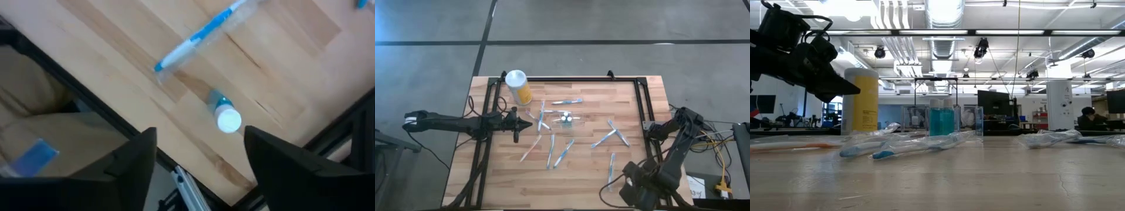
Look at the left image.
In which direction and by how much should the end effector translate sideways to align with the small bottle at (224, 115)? Right by 2.4 cm
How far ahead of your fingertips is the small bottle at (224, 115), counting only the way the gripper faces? 6.4 cm
